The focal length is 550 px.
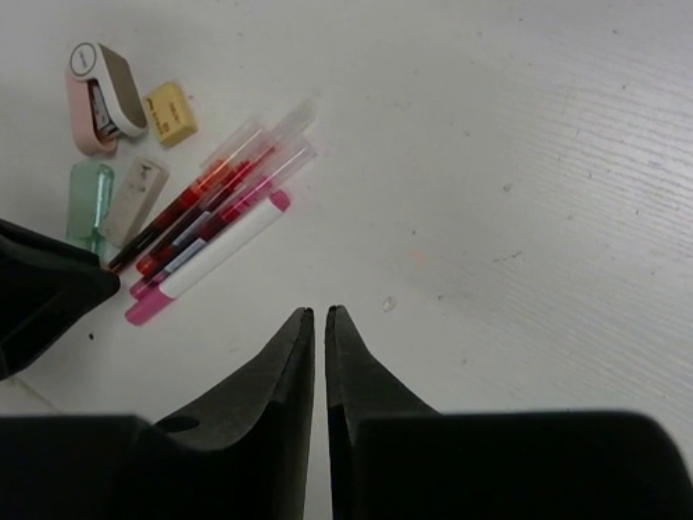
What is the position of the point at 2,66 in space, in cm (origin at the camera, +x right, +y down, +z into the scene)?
(-24.7, -13.9, 38.4)

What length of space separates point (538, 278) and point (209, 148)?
20.0cm

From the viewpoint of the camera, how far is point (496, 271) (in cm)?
27.2

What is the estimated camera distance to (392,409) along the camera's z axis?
0.080 m

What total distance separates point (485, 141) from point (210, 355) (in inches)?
7.56

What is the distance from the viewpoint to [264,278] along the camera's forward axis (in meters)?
0.309

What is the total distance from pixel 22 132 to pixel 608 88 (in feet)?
1.208

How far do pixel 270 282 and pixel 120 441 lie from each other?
276 millimetres

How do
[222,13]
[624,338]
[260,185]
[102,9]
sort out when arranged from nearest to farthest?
[624,338]
[260,185]
[222,13]
[102,9]

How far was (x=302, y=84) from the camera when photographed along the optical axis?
1.019 feet

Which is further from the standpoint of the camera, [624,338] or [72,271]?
[72,271]

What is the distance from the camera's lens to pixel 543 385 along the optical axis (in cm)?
26.2

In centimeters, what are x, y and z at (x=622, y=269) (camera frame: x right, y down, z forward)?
(12.8, 0.4, 25.4)

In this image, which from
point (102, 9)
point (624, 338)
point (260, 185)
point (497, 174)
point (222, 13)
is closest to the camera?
point (624, 338)

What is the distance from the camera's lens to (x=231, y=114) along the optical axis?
0.323 m

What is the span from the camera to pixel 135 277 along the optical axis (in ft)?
1.099

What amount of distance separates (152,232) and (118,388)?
98 millimetres

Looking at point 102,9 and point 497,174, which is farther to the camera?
point 102,9

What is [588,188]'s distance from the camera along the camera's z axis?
261 mm

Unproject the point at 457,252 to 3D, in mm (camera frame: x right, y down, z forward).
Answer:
(56, -4, 278)

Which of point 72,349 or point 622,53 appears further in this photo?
point 72,349

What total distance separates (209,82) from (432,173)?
0.150 meters

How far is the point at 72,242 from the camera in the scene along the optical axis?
34.1cm
